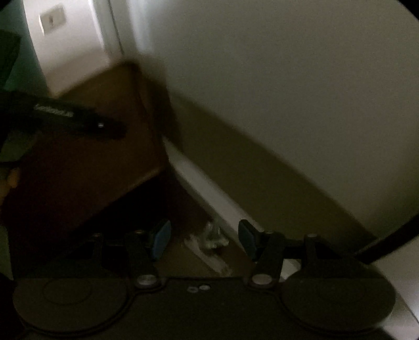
[INFO] the spot at pixel 217,269 camera distance: 48 cm.
[INFO] depth margin the spot at pixel 208,272 over the spot at pixel 255,282: 42 cm.
[INFO] the spot at pixel 310,315 distance to camera: 4 cm.
[INFO] how much farther the flat pale strip near 206,258 is than the spot at pixel 87,295: 46 cm.
[INFO] distance from the flat pale strip near 206,258 to the spot at pixel 255,282: 49 cm.
[INFO] farther object (the spot at pixel 279,324 | the spot at pixel 155,276): The spot at pixel 155,276.
